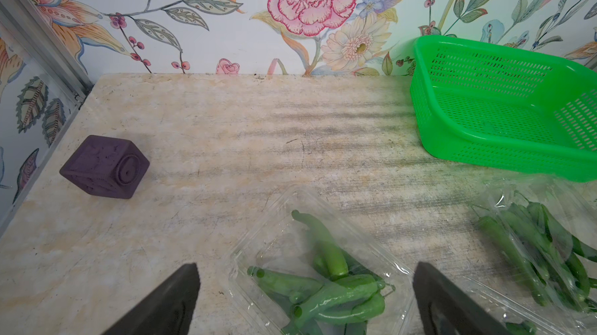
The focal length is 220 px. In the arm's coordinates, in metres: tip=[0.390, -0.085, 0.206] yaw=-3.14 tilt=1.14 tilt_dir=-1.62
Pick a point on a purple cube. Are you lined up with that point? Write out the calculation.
Purple cube: at (106, 167)
Where the gripper would land, going straight down: (290, 309)
Gap right in the picture ≈ -0.229 m
Gap up in the picture ≈ 0.132 m
Picture right, in the arm's axes = (cos(yaw), sin(yaw)) = (cos(-3.14), sin(-3.14)) = (-1.000, -0.002)
Picture up, in the arm's axes = (-sin(yaw), cos(yaw)) = (0.002, -1.000)
Move = gap right × picture right + gap up × picture up = -0.229 × (-1.000, -0.002) + 0.132 × (0.002, -1.000) = (0.229, -0.132) m
Goal = tip + move = (0.390, -0.085) + (0.229, -0.132) = (0.619, -0.217) m
Distance to move = √(0.229² + (-0.132)²) = 0.264 m
Lined up (within 0.02 m)? 0.264 ≥ 0.02, so no
